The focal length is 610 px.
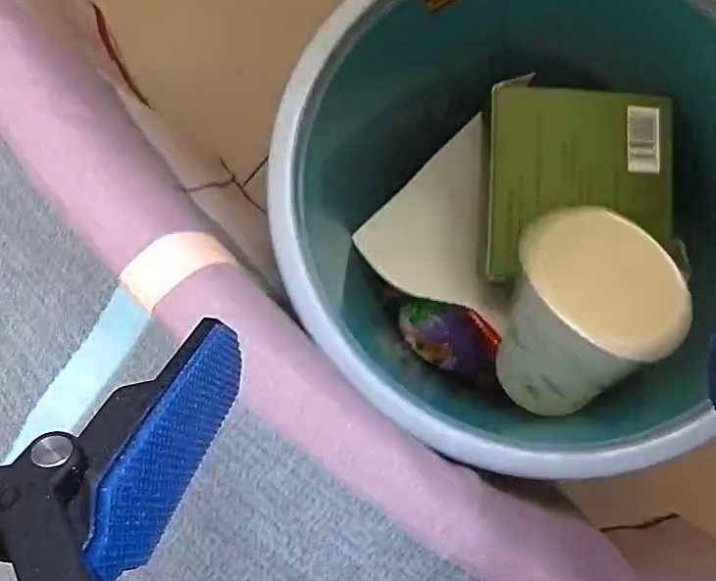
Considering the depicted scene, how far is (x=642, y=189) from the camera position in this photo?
0.274m

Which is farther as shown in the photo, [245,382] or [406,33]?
[406,33]

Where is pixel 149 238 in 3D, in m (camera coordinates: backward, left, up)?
(-0.177, 0.064, 0.013)

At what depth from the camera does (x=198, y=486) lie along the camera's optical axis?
0.527 feet

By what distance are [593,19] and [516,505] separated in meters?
0.235

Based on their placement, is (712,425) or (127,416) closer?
(127,416)

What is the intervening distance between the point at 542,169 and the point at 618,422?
0.127 meters

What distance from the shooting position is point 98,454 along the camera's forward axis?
0.083 m

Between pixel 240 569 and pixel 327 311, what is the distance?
9.7 cm

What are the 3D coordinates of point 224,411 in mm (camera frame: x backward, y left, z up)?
(-119, 27, -25)

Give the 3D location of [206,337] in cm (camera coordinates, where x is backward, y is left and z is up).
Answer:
(-11.2, 2.9, -1.0)

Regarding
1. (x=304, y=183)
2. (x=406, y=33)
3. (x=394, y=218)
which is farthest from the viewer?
(x=394, y=218)

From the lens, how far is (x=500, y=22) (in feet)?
0.911

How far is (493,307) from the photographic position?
0.310 m

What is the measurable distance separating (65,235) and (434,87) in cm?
21.1

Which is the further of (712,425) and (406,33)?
(406,33)

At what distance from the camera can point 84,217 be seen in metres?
0.178

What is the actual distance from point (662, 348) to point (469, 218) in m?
0.131

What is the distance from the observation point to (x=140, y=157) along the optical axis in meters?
0.216

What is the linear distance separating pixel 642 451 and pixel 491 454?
2.10 inches

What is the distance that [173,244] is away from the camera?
0.588 feet

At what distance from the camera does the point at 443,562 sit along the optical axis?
0.148 meters

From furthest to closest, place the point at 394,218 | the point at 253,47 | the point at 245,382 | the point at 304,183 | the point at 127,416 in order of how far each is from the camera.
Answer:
the point at 253,47 > the point at 394,218 > the point at 304,183 > the point at 245,382 > the point at 127,416
